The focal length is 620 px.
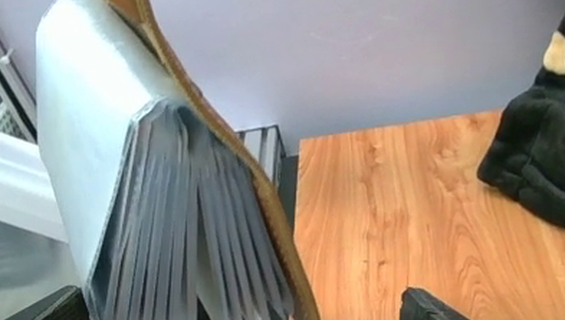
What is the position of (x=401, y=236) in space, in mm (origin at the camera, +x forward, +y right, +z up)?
(601, 116, -75)

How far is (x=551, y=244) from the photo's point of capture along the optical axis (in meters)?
0.551

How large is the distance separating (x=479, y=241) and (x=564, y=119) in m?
0.132

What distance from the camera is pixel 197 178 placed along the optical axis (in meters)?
0.126

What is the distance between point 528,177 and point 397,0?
0.240 metres

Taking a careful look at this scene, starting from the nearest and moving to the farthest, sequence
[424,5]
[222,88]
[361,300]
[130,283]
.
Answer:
1. [130,283]
2. [361,300]
3. [424,5]
4. [222,88]

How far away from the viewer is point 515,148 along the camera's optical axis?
0.601 meters

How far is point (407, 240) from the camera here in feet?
1.950

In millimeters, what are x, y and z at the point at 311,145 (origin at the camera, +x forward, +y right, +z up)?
(752, 34, 15)

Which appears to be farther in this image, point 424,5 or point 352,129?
point 352,129

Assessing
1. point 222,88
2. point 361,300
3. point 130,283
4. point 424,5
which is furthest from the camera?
point 222,88

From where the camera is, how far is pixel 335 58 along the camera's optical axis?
736 millimetres

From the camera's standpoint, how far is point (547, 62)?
1.981 ft

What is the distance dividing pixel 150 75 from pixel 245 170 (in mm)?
27

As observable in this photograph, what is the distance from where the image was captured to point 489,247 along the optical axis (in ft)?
1.854

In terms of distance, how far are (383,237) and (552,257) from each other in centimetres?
15.3

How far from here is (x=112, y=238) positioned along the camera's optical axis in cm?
12.8

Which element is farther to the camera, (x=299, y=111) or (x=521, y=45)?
(x=299, y=111)

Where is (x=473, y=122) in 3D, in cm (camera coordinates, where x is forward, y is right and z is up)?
(71.2, 21.6, 4.1)

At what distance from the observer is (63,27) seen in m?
0.167

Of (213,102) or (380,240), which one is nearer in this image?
(380,240)

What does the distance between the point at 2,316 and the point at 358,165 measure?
41.9 centimetres
